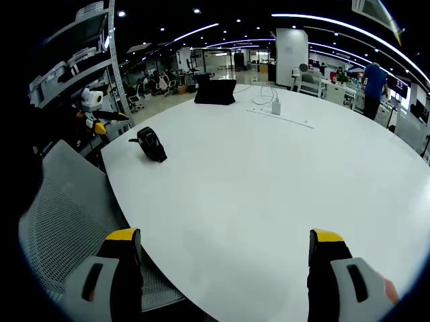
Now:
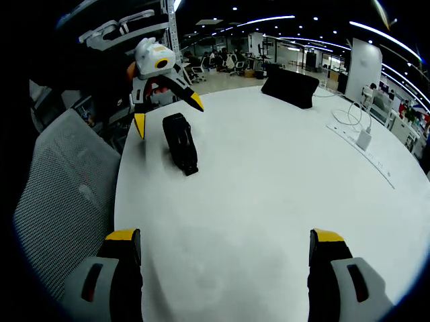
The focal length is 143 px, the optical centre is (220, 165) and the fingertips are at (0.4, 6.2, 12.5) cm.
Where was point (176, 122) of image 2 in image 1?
[147, 132]
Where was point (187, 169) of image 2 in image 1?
[161, 158]
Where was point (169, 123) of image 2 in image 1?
[142, 133]
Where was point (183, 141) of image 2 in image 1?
[154, 141]
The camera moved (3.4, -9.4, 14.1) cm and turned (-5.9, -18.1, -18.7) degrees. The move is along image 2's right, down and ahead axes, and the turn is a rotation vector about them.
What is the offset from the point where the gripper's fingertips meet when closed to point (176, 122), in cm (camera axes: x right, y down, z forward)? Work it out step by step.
Same point in image 1: (147, 132)
Lens distortion: too large to triangulate
Depth ≈ 22.2 cm
Right of the camera ≈ -7.4 cm
Down from the camera ≈ -7.1 cm
Offset = (right, down, depth) − fingertips = (-7.4, -7.1, 22.2) − (0.4, 6.2, 12.5) = (-7.8, -13.3, 9.7) cm
If I closed now, would that point be between the fingertips? no
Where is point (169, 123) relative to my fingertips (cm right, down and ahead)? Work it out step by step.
Same point in image 1: (142, 133)
Lens distortion: too large to triangulate
Depth ≈ 22.0 cm
Right of the camera ≈ -8.5 cm
Down from the camera ≈ -7.0 cm
Offset = (right, down, depth) − fingertips = (-8.5, -7.0, 22.0) − (0.4, 6.2, 12.5) = (-8.9, -13.2, 9.5) cm
If I closed now, would that point be between the fingertips? no
